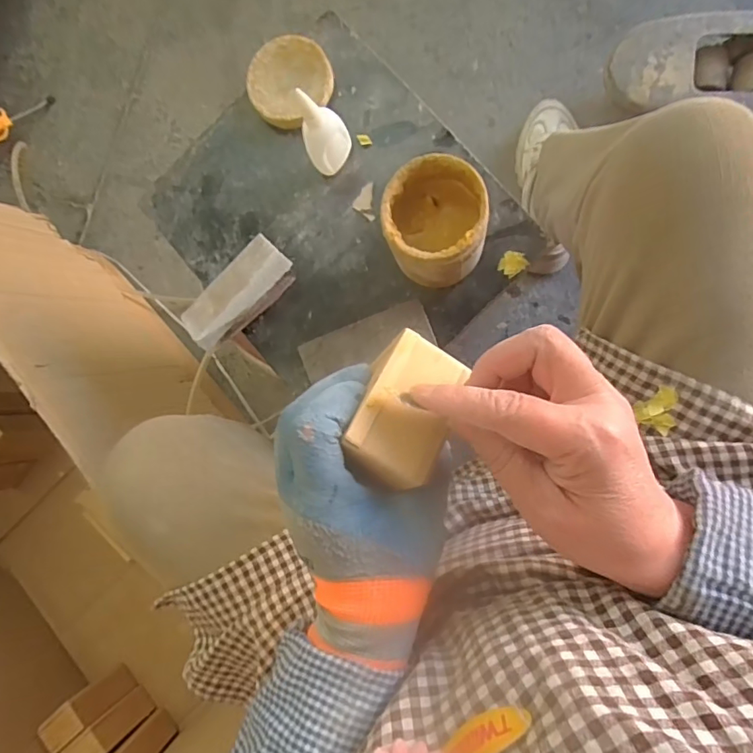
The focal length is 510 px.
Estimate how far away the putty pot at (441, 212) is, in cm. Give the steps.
Opposite edges: (434, 152), (434, 288)
True size ≈ 11.4 cm
Size in pixels = 288 − 152 = 136 px
Depth = focal length × true size ÷ size in pixels = 510 × 11.4 ÷ 136 = 42.8 cm
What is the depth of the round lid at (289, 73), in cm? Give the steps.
Opposite edges: (290, 34), (290, 130)
True size ≈ 9.5 cm
Size in pixels = 130 − 34 = 96 px
Depth = focal length × true size ÷ size in pixels = 510 × 9.5 ÷ 96 = 50.5 cm
